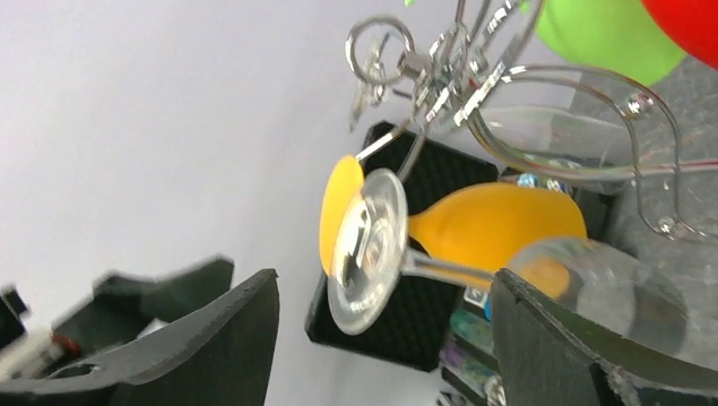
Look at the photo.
Question: Checking: how far is the surface at x=565, y=233 from my camera right now?
Answer: 33.1 centimetres.

Question: Estimate depth: the surface at x=553, y=377.
Answer: 8.8 centimetres.

Question: Compute the norm of the vector from the surface at x=75, y=166 to the surface at x=9, y=212.
Answer: 10.0 centimetres.

Question: Say which is nearer to the lens: the surface at x=513, y=108 or the surface at x=20, y=157.
Answer: The surface at x=20, y=157.

